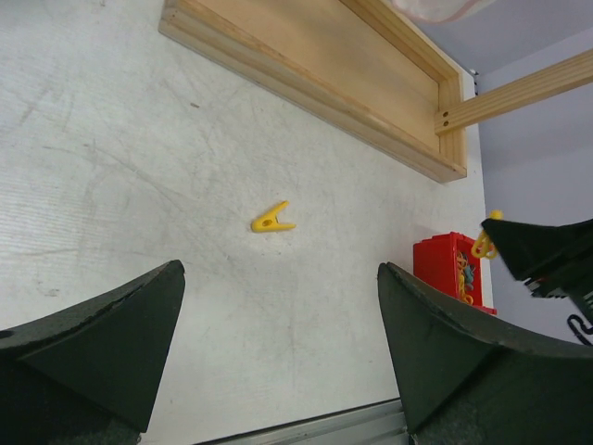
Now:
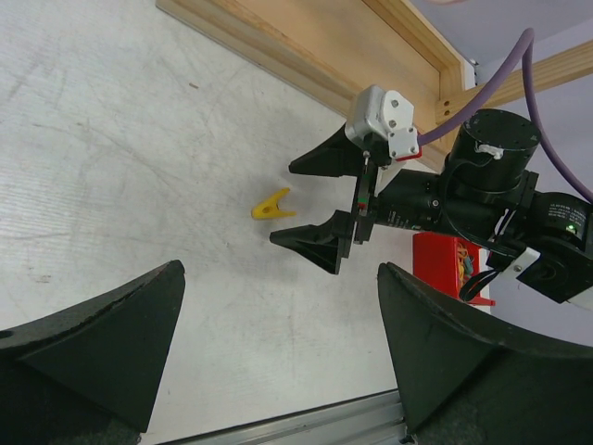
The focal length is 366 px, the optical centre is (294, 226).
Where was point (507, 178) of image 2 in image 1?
moved
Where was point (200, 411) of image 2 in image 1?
[202, 419]
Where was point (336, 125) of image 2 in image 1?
[334, 139]
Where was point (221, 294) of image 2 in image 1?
[222, 305]
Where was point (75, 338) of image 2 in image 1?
on the gripper
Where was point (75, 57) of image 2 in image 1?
[82, 83]
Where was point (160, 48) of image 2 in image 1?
[163, 71]
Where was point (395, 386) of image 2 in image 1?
[396, 394]
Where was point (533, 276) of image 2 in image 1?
moved
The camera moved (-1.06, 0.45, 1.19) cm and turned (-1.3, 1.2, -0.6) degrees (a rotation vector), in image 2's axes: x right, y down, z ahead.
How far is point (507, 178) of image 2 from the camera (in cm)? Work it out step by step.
Match in image 1: it moved, so can't triangulate
Depth by eye ≈ 27.8 cm
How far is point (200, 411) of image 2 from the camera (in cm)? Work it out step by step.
Match in image 1: (202, 419)
Lens distortion: small
Corrected for the turn = (202, 419) rotated by (1.3, -1.2, 0.6) degrees = (193, 409)
Parallax in x = 193 − 200 = -7 px, too small to triangulate
Depth by eye ≈ 34.2 cm
